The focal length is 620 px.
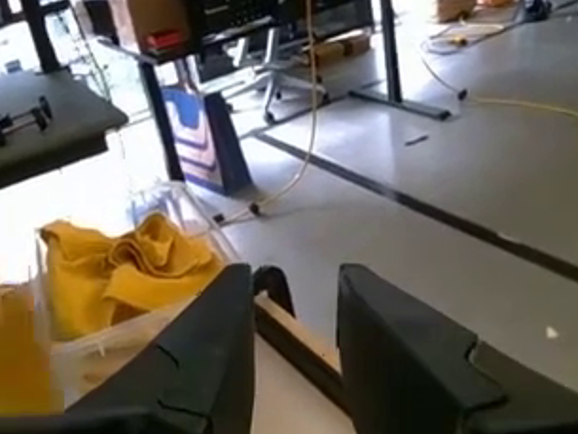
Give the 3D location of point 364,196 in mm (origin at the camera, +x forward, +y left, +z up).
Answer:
(2675, -319, 93)

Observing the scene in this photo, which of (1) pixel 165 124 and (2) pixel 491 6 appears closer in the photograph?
(1) pixel 165 124

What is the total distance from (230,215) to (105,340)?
224.4cm

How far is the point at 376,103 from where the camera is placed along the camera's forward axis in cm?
361.0

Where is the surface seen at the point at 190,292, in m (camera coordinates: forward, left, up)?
(0.532, 0.086, -0.065)

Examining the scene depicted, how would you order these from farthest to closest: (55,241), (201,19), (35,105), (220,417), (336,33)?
(336,33) → (201,19) → (35,105) → (55,241) → (220,417)

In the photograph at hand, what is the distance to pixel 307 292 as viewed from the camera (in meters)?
2.142

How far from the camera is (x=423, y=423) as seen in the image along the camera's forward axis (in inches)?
2.81

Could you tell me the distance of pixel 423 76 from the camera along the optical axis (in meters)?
3.835

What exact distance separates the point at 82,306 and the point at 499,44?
13.546ft

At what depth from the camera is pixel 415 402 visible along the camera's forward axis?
73 mm

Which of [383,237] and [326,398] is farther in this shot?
[383,237]

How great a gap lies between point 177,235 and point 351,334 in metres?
0.518

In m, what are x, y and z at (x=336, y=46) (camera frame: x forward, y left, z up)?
(4.395, -0.333, 1.229)

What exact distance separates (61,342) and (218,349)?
468 millimetres

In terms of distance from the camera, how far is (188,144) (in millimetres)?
2930

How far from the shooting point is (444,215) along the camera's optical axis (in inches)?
95.73

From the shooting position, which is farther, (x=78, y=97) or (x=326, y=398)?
(x=78, y=97)

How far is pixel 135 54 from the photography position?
2.347 meters

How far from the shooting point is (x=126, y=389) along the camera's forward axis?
0.062 metres

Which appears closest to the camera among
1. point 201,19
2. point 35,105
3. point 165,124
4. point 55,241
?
point 55,241

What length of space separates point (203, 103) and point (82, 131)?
183.7 centimetres

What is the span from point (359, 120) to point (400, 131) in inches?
11.97
